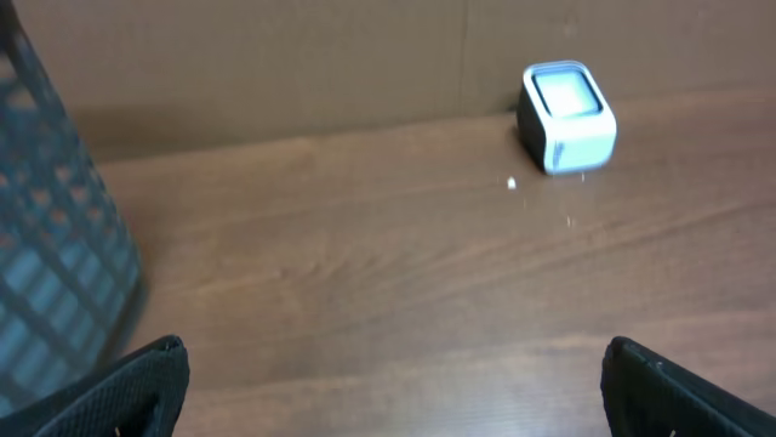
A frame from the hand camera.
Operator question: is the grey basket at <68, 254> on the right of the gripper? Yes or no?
no
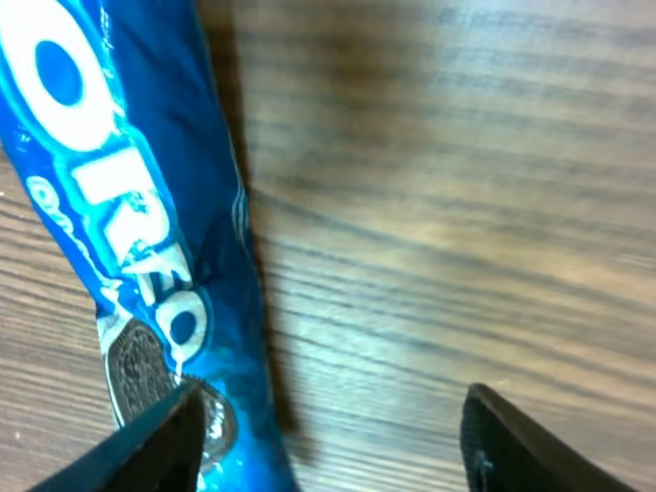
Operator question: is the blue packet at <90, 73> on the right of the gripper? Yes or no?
no
